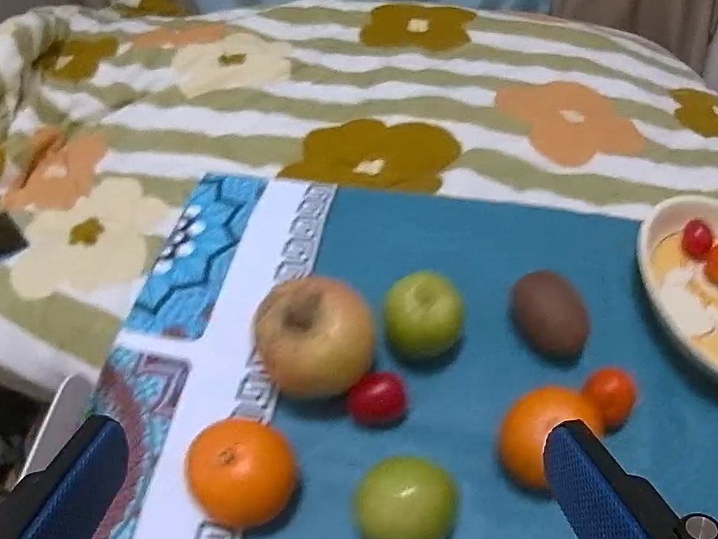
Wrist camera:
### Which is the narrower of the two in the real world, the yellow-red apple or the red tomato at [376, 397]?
red tomato

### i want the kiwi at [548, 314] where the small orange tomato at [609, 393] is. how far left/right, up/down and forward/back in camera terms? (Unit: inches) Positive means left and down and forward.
(-1.0, 1.8, -1.5)

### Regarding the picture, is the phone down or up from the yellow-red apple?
up

